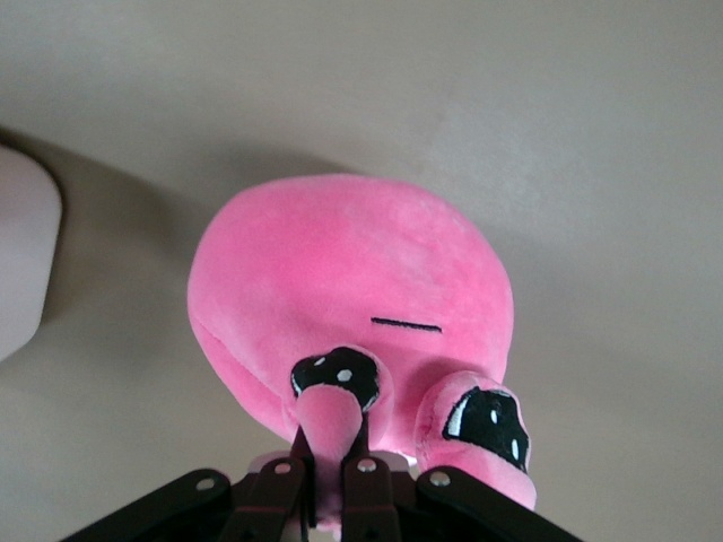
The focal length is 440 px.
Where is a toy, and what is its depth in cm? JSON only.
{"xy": [322, 271], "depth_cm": 19.6}
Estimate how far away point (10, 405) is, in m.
0.46
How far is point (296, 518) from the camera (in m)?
0.10
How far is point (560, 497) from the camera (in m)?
0.47
